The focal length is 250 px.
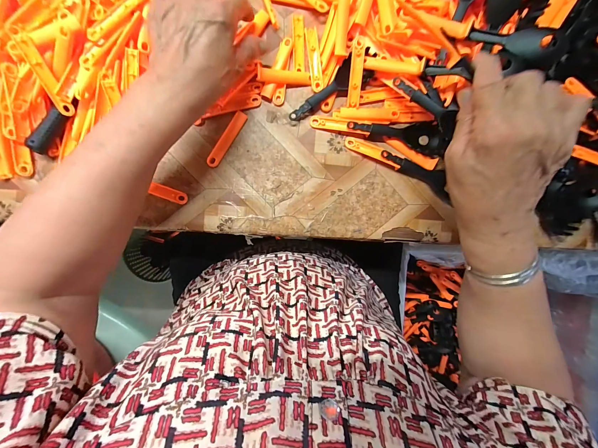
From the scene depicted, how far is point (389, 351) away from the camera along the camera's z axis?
226 mm

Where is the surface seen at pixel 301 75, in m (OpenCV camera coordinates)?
(0.003, -0.183, 0.315)

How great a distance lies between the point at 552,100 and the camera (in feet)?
0.667

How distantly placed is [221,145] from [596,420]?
1.390 meters

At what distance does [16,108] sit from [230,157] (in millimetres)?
227

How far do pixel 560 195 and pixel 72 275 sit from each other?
54.2 centimetres

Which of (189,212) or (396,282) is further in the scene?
(396,282)

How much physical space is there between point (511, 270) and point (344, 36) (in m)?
0.315

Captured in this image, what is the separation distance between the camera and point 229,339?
0.211 metres

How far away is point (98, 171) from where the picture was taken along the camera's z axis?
0.677ft

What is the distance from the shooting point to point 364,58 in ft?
1.001

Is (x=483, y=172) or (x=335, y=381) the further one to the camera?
(x=483, y=172)

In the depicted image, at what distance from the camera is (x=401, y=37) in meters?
0.294

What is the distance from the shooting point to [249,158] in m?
0.320

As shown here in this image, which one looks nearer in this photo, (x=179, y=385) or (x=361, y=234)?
(x=179, y=385)

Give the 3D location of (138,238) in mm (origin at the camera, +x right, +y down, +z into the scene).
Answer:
(-622, 54, 986)

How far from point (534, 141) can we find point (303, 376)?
24.5 centimetres

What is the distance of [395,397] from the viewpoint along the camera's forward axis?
0.617ft

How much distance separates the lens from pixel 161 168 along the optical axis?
31.0 centimetres

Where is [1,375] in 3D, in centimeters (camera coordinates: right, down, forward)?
(-17.8, 9.1, 15.3)

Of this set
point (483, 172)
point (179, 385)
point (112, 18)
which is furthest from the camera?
point (112, 18)

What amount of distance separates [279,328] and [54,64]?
36.1 centimetres

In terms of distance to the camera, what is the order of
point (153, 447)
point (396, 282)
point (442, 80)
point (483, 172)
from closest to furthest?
point (153, 447) → point (483, 172) → point (442, 80) → point (396, 282)
